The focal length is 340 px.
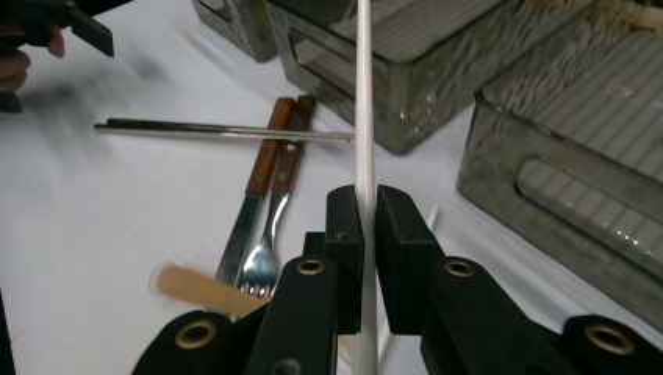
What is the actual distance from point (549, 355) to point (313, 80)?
25.5 cm

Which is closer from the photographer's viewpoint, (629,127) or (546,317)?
(546,317)

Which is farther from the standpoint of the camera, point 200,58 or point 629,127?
point 200,58

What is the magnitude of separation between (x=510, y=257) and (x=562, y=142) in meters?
0.077

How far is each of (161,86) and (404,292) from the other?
351 mm

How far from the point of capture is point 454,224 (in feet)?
0.680

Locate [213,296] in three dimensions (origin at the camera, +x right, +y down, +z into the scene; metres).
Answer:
(-0.063, 0.059, 0.182)

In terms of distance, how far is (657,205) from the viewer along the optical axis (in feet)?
0.414

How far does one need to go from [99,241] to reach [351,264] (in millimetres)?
234

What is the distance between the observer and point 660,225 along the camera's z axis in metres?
0.129

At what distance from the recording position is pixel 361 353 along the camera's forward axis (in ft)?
0.273

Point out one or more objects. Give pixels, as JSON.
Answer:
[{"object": "white chopstick", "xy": [363, 117]}]

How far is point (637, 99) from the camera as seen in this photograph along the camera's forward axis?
24.8cm

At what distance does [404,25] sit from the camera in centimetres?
34.8

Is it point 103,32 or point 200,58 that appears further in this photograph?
point 200,58

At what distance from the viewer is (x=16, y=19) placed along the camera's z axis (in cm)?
27.8

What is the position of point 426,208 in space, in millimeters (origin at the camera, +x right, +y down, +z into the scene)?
(60, 14, 217)

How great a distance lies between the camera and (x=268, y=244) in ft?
0.692
